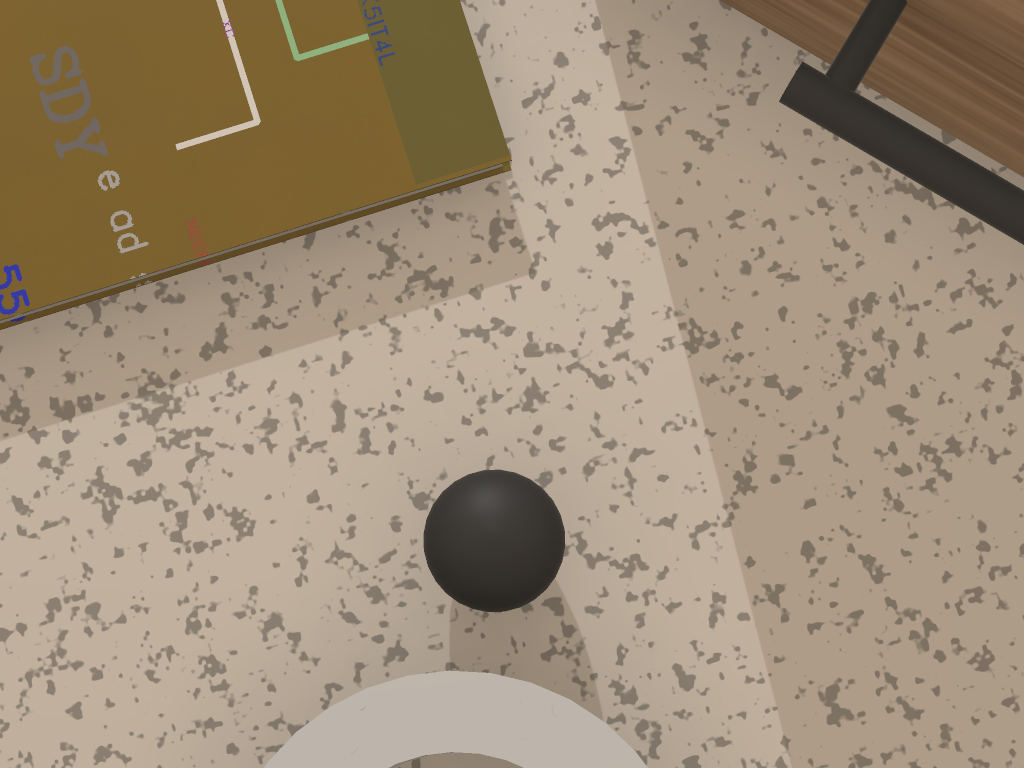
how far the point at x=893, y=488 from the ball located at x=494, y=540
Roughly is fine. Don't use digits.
four inches
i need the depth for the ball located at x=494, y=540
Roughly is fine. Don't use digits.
twenty-eight inches
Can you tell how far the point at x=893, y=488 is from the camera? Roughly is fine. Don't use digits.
twenty-nine inches
